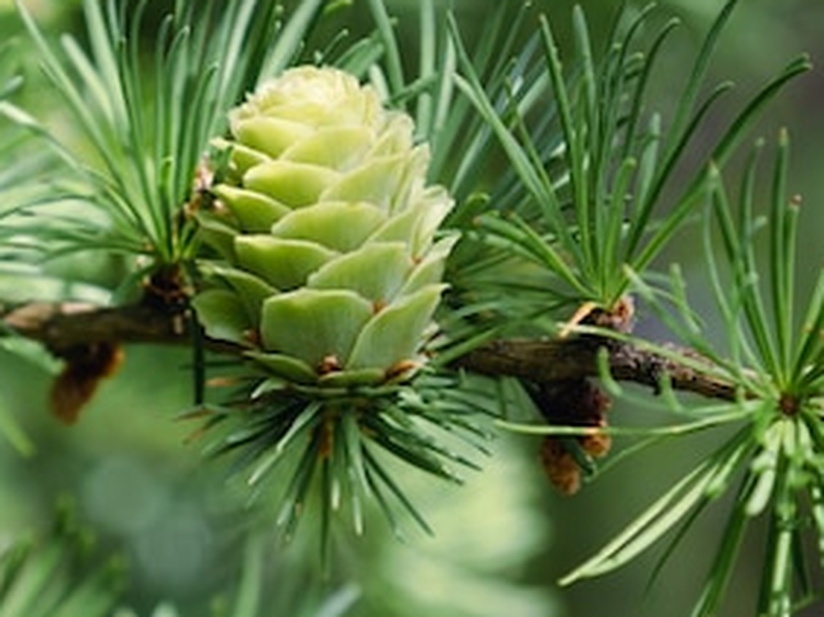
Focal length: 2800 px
the young green cone at (322, 235) distance from lens - 9.3 inches
the spot at pixel (778, 454) depth - 9.2 inches
the spot at pixel (173, 138) camera range - 9.8 inches
